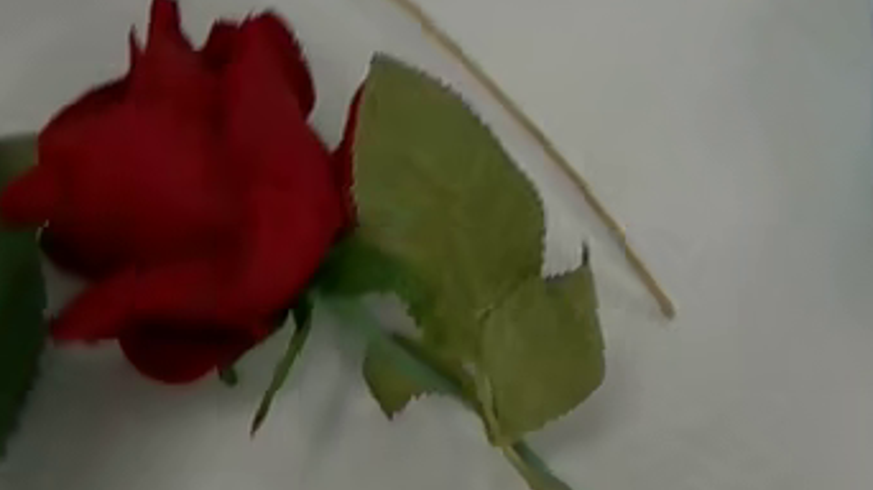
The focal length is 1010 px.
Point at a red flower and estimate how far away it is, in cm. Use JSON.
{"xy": [192, 187], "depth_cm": 20.6}
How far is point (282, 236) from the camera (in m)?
0.215
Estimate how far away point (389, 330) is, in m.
0.276
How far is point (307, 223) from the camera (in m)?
0.219
